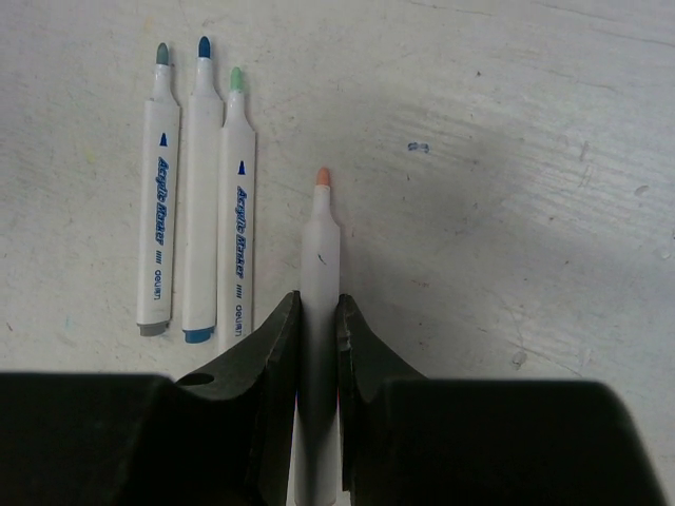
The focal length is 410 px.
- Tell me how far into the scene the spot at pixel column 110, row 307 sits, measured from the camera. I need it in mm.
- It's 185 millimetres away.
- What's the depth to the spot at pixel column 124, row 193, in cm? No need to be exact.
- Estimated at 17 centimetres.
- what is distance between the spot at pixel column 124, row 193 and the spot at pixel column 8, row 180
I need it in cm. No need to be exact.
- Somewhere around 7 centimetres.
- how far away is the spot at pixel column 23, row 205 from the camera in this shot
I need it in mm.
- I'd say 189 millimetres.
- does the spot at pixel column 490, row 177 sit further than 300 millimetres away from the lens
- No
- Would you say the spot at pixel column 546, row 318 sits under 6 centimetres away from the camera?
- No
